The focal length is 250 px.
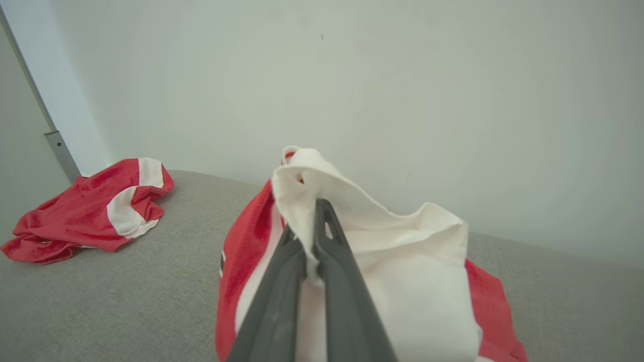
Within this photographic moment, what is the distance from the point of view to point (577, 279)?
0.217 m

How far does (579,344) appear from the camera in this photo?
0.529 feet

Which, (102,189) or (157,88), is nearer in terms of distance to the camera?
(102,189)

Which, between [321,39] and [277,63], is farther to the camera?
[277,63]

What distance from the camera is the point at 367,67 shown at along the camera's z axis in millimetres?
449

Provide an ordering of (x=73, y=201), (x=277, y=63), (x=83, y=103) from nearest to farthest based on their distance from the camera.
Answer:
(x=73, y=201) < (x=277, y=63) < (x=83, y=103)

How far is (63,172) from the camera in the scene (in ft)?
2.863

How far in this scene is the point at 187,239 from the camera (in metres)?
0.296

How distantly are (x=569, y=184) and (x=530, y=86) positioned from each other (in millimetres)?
167

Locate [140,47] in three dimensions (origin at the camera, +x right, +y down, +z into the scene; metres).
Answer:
(-0.474, -0.350, 0.663)

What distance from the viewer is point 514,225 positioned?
1.431 feet

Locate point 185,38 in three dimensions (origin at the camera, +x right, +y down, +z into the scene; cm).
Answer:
(-31.5, -32.8, 59.2)

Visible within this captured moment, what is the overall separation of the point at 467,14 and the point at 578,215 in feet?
1.188

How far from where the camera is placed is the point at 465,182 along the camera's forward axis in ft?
1.471

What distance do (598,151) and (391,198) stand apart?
0.321m

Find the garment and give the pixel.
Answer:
[419,263]

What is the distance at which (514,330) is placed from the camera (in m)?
0.175

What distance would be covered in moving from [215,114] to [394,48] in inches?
17.48
